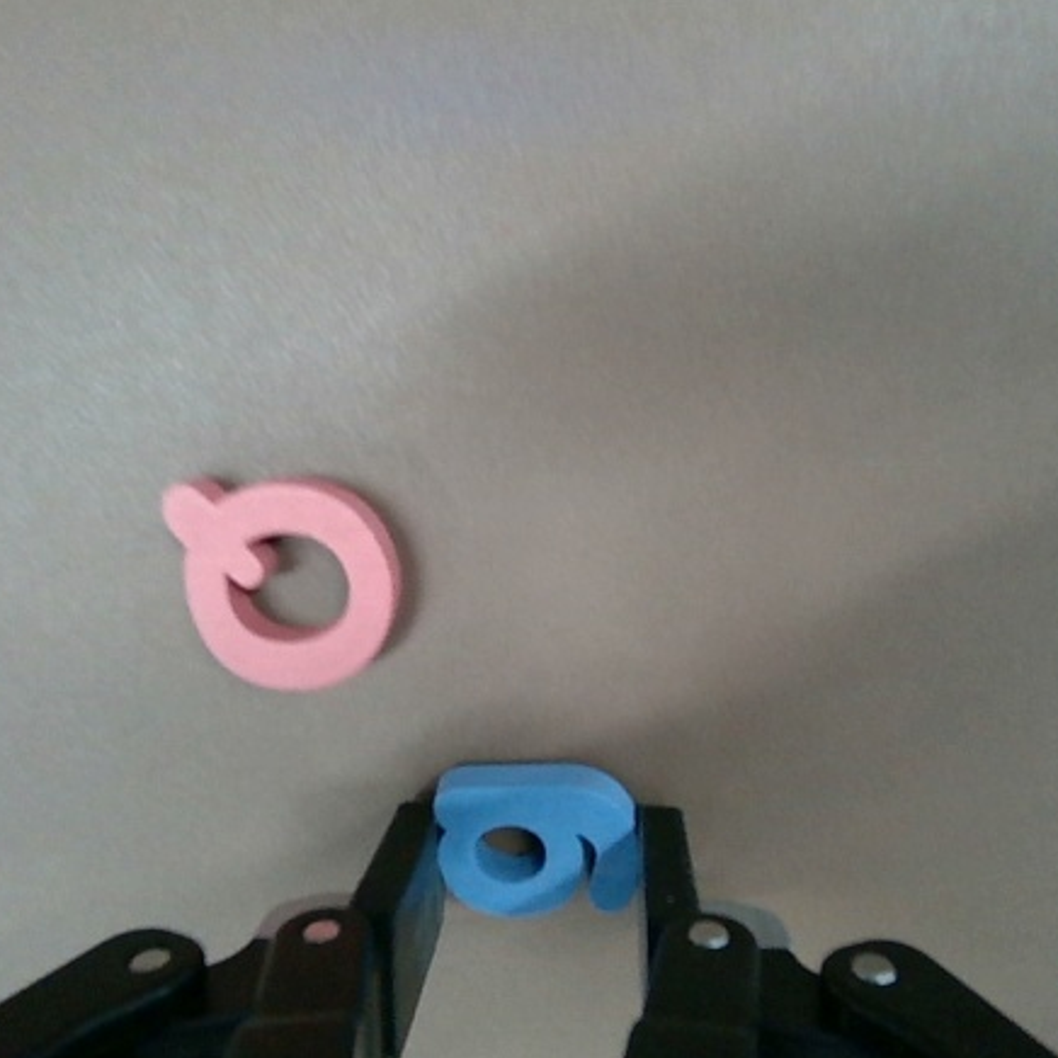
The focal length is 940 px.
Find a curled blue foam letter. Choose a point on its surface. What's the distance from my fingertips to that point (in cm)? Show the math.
Where the fingertips would meet: at (538, 887), depth ~ 16.4 cm
Curled blue foam letter: at (576, 811), depth ~ 14.7 cm
Forward = object depth - fingertip depth = 14.7 - 16.4 = -1.7 cm
Right of the fingertips ~ 0.7 cm
Down from the fingertips ~ -1.9 cm
Distance = sqrt(forward**2 + right**2 + down**2) = sqrt((-1.7)**2 + 0.7**2 + (-1.9)**2) = 2.6 cm
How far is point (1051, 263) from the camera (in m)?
0.14
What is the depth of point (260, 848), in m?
0.16
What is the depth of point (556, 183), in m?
0.14
